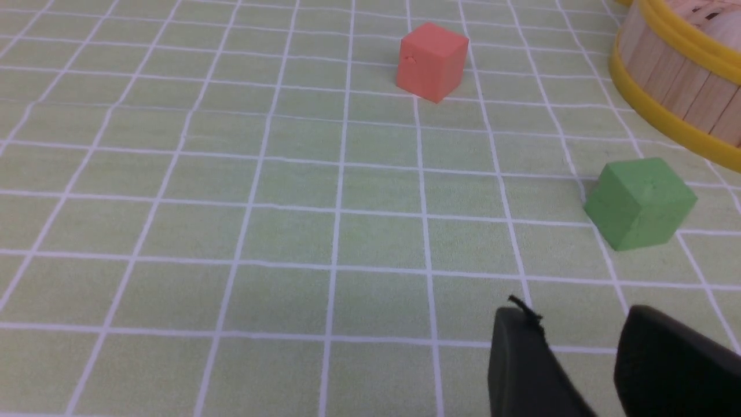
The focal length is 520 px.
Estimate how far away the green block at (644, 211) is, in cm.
28.2
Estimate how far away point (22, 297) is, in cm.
23.2
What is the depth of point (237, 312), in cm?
23.6
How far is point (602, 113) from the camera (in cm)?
37.5
